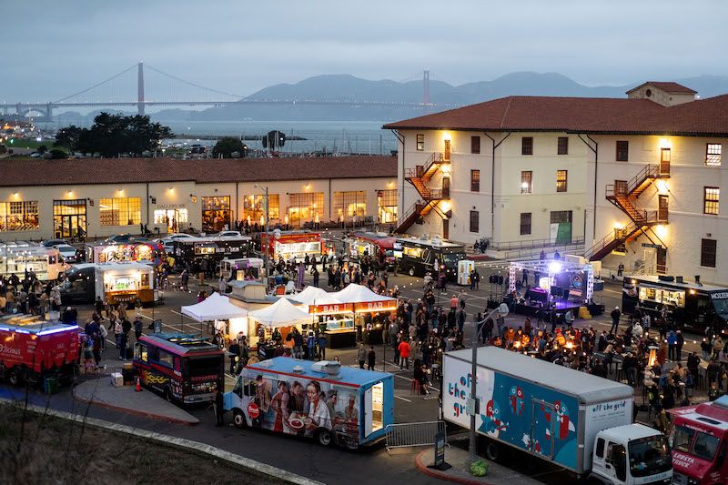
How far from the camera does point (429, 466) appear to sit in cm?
2419

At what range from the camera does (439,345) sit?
34406 mm

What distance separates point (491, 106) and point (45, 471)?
56525 mm

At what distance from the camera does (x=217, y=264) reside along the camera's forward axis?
183 ft

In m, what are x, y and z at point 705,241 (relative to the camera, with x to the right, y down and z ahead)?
(17.01, -0.05, 50.12)

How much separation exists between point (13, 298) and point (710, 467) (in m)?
32.6

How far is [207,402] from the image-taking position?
29453mm

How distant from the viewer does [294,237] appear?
192ft

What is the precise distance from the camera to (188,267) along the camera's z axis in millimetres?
55500

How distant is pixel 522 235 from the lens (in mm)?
66125

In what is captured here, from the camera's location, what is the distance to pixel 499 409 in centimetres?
2414

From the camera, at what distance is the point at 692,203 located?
166 ft

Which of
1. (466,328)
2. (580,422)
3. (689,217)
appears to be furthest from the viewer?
(689,217)

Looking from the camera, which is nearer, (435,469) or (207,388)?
(435,469)

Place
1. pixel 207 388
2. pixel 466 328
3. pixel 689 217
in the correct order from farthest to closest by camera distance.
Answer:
1. pixel 689 217
2. pixel 466 328
3. pixel 207 388

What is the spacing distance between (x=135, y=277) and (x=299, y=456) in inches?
890

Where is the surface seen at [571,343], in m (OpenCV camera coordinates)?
(7.18, 3.50, 34.94)

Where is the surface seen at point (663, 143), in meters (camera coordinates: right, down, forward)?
(15.53, -5.14, 52.16)

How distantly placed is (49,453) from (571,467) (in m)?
11.0

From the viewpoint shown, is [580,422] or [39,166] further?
[39,166]

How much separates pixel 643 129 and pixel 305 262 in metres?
19.8

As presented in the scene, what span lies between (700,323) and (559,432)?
802 inches

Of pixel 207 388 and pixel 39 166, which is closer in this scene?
pixel 207 388
